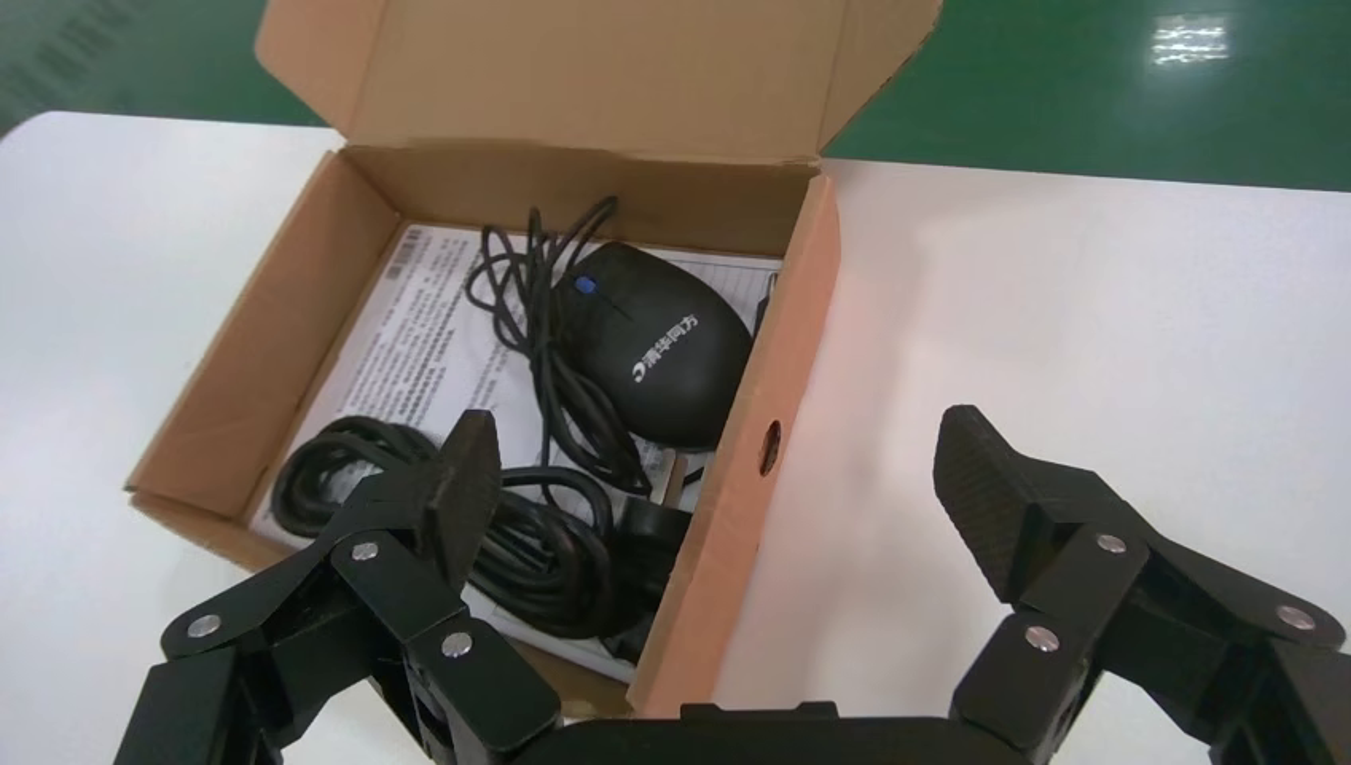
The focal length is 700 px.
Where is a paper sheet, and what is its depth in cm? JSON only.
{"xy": [424, 367], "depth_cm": 30.5}
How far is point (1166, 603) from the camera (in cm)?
9.7
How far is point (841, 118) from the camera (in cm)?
22.1
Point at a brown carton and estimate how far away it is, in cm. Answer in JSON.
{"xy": [518, 104], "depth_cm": 27.6}
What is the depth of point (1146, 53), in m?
0.277
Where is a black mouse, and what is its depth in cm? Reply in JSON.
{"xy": [653, 330], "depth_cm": 23.2}
